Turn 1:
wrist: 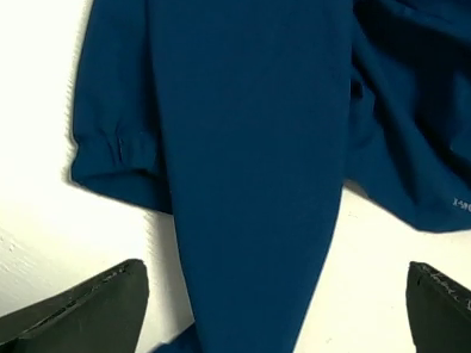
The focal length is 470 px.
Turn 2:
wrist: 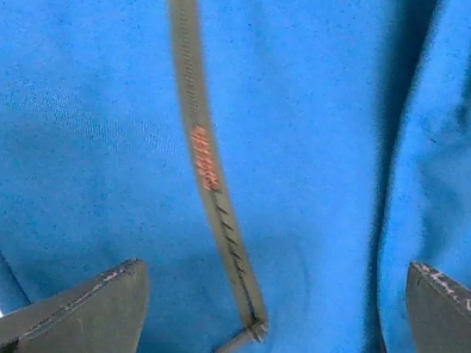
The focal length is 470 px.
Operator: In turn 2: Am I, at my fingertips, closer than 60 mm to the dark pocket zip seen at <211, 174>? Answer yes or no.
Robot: No.
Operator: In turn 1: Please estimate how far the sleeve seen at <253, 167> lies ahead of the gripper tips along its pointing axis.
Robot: About 181 mm.
